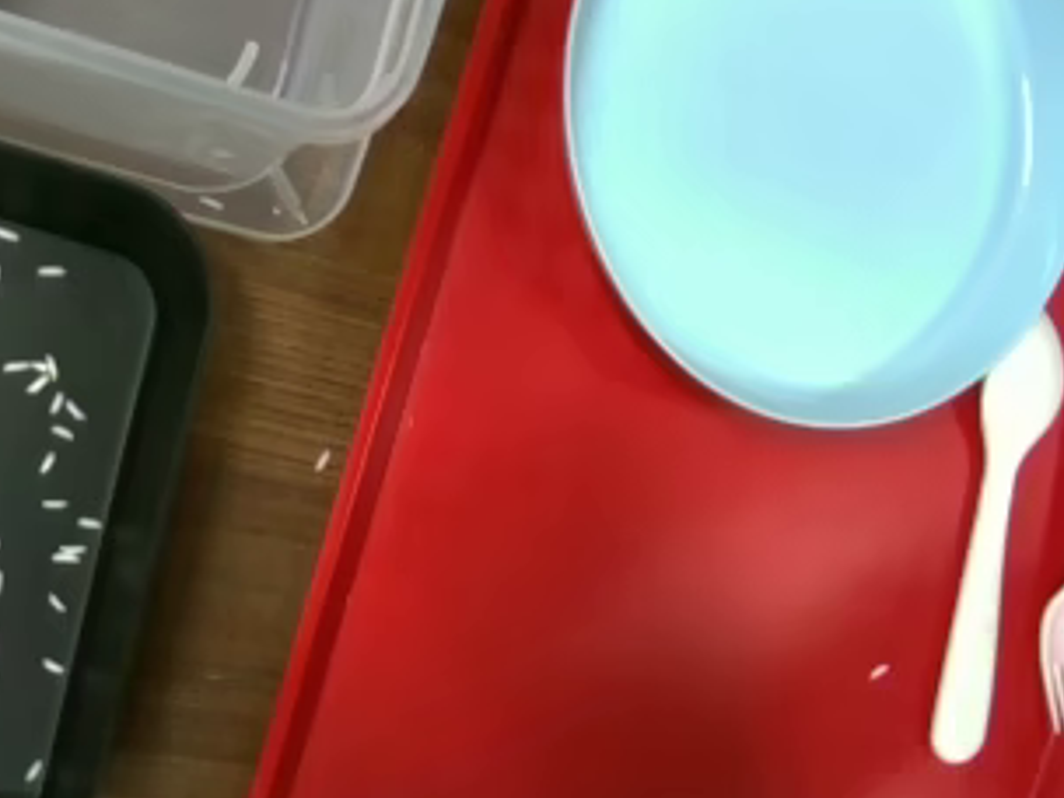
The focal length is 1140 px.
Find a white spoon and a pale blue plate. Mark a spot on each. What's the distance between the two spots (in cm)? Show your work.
White spoon: pixel (1020, 400), depth ≈ 37.6 cm
Pale blue plate: pixel (834, 106), depth ≈ 34.8 cm
Difference across the image ≈ 11.3 cm
Depth difference = 37.6 - 34.8 = 2.8 cm
Distance = √(difference across the image² + depth difference²) = √(11.3² + 2.8²) = 11.6 cm
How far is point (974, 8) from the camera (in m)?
0.350
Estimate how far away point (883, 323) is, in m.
0.363
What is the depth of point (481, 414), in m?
0.330
